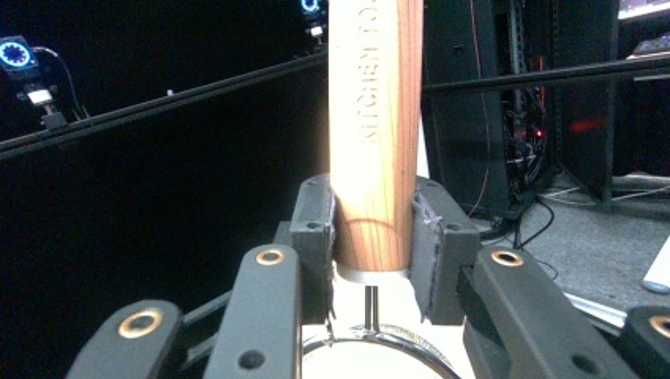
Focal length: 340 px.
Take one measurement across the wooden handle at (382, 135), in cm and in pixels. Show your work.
Physical size ≈ 2.3 cm
Opposite edges: (331, 135), (416, 135)
Size in the image = 416 - 331 = 85 px
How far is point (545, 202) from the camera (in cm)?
168.2
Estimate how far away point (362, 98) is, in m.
0.087
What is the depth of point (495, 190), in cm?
156.1
